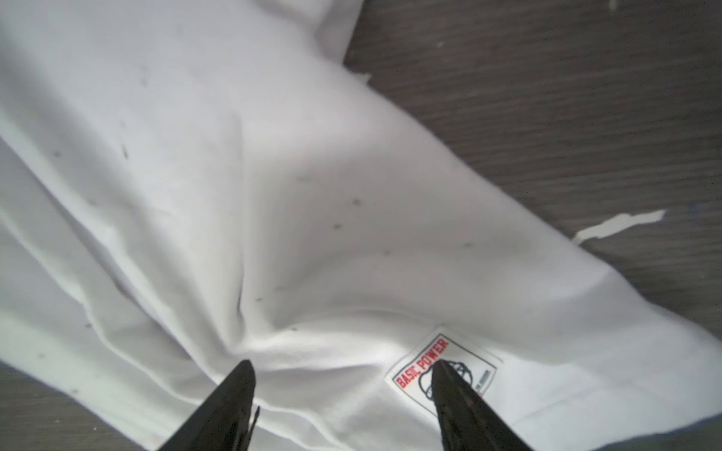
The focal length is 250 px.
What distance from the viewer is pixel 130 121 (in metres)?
0.084

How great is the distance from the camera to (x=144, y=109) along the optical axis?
0.082 metres

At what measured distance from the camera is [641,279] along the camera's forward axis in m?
0.099

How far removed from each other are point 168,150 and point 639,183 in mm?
163

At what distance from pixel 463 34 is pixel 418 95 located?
0.065 ft

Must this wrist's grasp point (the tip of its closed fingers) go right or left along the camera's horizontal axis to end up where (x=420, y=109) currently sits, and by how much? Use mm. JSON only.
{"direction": "right", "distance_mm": 22}

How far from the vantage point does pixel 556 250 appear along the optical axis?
0.317ft

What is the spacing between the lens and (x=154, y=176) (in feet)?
0.296

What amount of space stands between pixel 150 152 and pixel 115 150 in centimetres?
1.3

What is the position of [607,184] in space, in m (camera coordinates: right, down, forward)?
(0.090, -0.014, 0.089)

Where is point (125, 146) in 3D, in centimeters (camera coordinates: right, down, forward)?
(-7.8, -2.6, 8.7)

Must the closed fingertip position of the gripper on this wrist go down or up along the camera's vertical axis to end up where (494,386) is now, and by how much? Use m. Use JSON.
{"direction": "down", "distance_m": 0.019}

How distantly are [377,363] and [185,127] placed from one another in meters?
0.117

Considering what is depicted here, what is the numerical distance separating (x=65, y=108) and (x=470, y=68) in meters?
0.132

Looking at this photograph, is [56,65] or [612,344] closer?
[56,65]

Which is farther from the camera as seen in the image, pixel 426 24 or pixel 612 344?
pixel 612 344

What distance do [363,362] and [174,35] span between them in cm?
13.3

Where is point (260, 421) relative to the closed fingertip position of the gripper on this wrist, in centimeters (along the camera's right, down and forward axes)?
(-5.1, 4.9, 4.4)

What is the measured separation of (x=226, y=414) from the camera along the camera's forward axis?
7.8 cm

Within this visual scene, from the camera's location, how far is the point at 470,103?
3.26 inches

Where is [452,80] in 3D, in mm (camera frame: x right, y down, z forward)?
(32, -44, 81)

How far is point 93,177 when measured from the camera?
91 millimetres

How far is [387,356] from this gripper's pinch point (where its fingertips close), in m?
0.027

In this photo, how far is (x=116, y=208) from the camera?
95 millimetres
